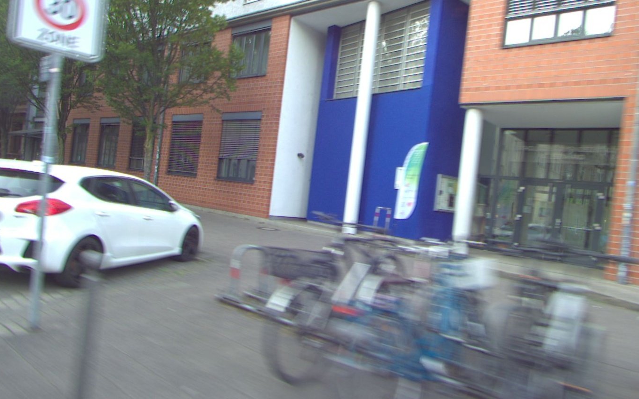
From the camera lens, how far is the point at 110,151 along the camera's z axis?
81.8 feet

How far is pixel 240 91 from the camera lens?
17.6 metres

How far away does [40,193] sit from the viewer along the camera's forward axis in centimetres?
549

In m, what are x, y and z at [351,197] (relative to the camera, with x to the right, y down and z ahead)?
(0.99, -0.05, 13.98)

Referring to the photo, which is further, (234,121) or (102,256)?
(234,121)

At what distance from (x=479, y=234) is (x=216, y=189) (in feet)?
32.5

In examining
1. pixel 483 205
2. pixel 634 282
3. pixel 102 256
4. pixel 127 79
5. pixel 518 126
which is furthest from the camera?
pixel 127 79

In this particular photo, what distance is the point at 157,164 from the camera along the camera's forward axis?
20928mm

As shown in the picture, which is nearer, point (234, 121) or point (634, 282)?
point (634, 282)

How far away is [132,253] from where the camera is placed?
683 centimetres

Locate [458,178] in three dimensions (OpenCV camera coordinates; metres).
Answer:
(4.18, -0.61, 13.83)

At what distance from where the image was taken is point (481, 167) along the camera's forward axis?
14.5 m

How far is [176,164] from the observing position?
20521mm

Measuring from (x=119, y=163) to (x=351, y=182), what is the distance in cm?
1467

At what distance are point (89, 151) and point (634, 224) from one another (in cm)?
2570

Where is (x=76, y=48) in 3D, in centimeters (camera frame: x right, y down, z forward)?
(-208, -125, 411)

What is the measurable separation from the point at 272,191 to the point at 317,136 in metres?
2.46

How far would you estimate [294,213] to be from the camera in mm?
17143

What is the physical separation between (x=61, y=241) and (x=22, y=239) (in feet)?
1.27

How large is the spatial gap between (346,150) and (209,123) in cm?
647

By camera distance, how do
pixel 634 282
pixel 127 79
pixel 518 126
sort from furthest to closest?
pixel 127 79
pixel 518 126
pixel 634 282

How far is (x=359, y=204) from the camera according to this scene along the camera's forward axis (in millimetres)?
14472
